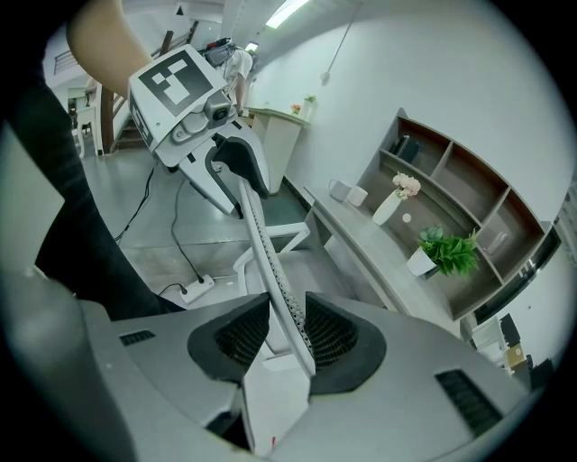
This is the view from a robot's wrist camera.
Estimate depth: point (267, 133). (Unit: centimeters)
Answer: 104.8
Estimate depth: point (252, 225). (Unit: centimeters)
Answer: 14.5
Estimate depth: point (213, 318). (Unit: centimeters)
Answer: 5.7
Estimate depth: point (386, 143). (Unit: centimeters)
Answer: 57.9
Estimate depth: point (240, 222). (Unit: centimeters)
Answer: 92.5
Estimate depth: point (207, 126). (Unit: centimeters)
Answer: 11.2
